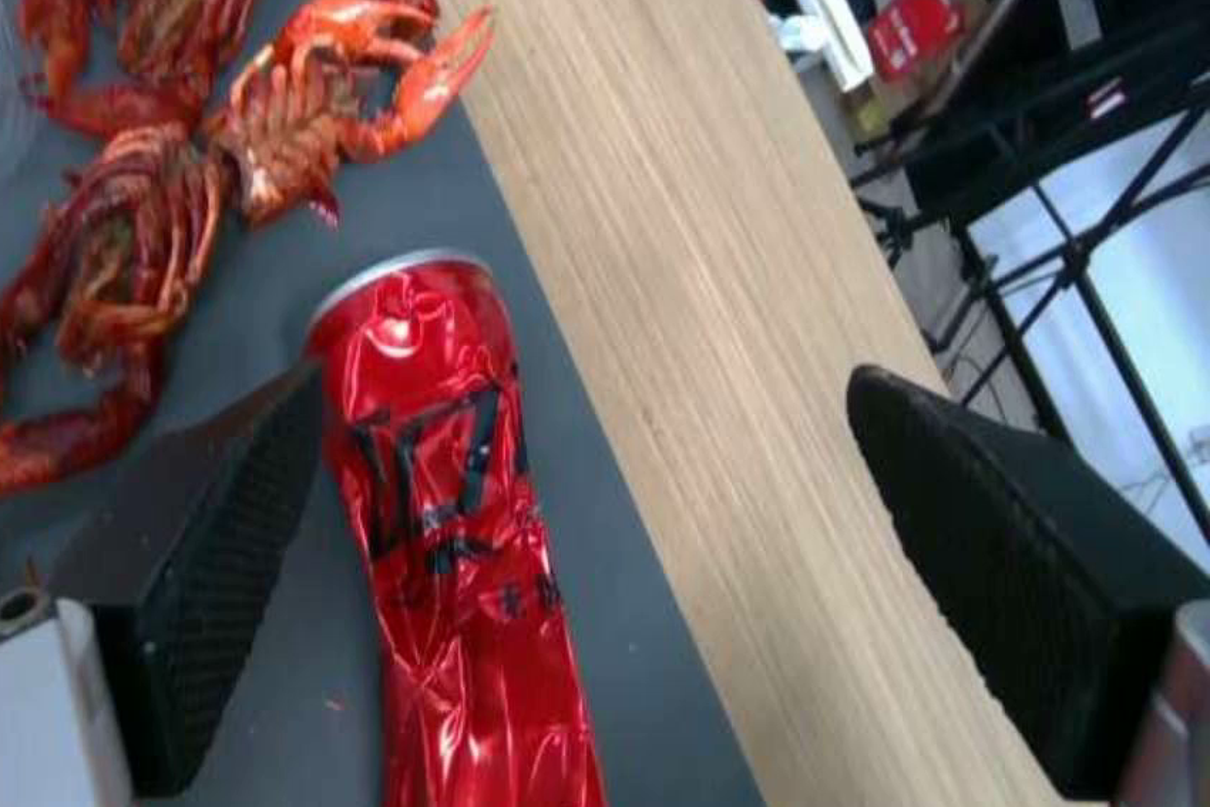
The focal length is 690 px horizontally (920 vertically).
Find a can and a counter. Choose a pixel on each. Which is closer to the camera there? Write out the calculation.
Can: at (463, 557), depth ≈ 16.5 cm
Counter: at (698, 315), depth ≈ 30.6 cm
Depths: 16.5 < 30.6
Closer: can
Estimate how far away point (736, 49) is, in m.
0.386
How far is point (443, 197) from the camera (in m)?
0.249
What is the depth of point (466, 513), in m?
0.167
